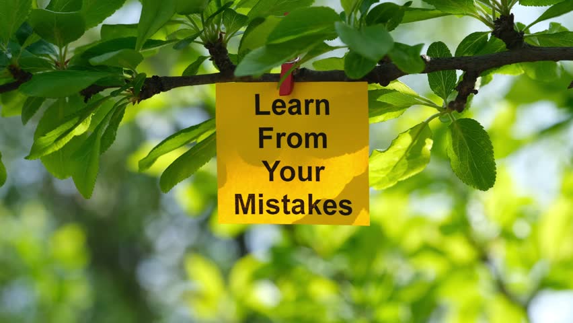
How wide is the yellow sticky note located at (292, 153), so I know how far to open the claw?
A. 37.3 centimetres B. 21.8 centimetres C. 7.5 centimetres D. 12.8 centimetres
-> C
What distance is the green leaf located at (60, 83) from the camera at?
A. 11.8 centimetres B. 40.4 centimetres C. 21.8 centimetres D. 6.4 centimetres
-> B
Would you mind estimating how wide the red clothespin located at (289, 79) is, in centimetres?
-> 0.6 centimetres
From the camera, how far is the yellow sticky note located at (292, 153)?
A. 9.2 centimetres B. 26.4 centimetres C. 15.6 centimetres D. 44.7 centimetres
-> D
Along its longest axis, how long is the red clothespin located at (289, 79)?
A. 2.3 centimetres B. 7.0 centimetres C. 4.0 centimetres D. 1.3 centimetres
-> C
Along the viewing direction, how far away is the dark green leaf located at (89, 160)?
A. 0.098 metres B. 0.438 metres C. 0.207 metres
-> B
